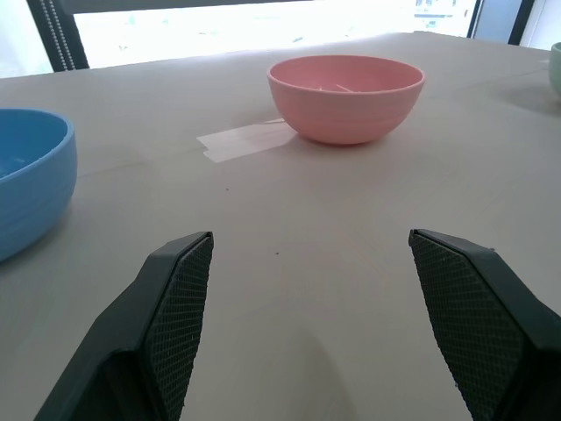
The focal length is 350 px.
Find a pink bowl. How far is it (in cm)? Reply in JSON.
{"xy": [337, 100], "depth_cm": 27.0}
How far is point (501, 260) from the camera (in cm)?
7.3
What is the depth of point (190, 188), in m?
0.261
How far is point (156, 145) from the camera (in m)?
0.331
